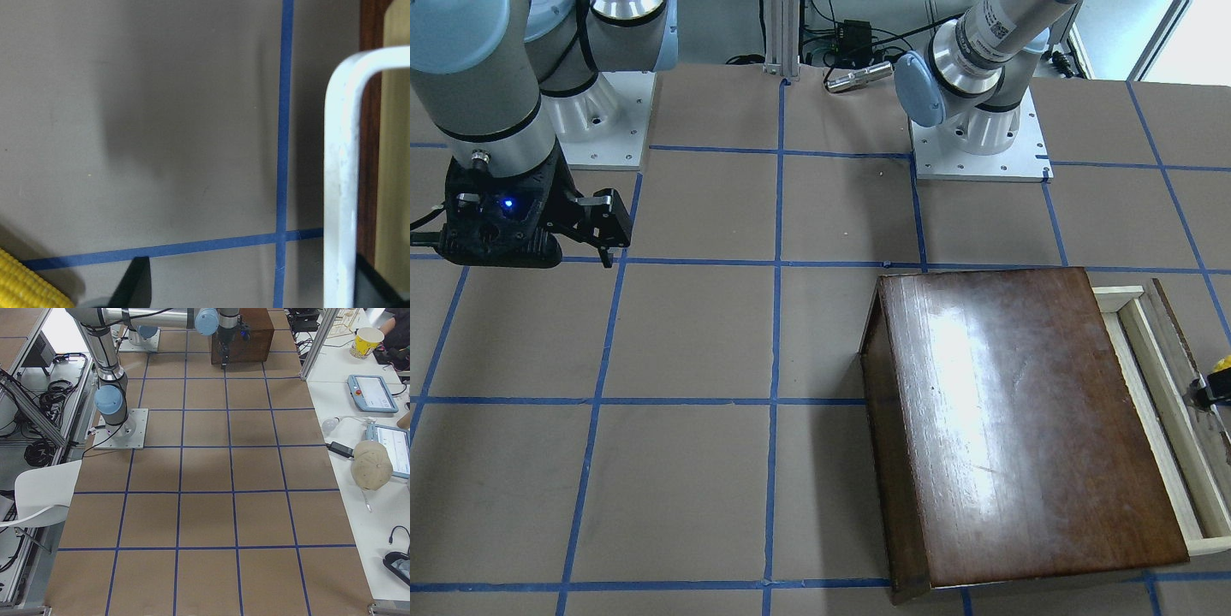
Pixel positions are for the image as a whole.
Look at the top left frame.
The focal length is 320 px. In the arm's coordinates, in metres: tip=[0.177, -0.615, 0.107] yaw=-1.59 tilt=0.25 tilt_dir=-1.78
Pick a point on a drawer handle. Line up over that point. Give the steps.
Drawer handle: at (338, 188)
Where the gripper would land: (203, 196)
Gap right in the image ~ 0.036 m
Gap up in the image ~ 0.043 m
Image right, in the arm's axes = (cos(yaw), sin(yaw)) = (cos(-1.59), sin(-1.59)) = (-0.019, -1.000)
Image up, in the arm's axes = (-sin(yaw), cos(yaw)) = (1.000, -0.019)
Move = gap right * image right + gap up * image up = 0.036 * (-0.019, -1.000) + 0.043 * (1.000, -0.019) = (0.042, -0.037) m
Goal = tip + move = (0.177, -0.615) + (0.042, -0.037) = (0.219, -0.652) m
Distance to move = sqrt(0.042**2 + (-0.037)**2) = 0.056 m
Already lined up (within 0.02 m)? 0.056 >= 0.02, so no
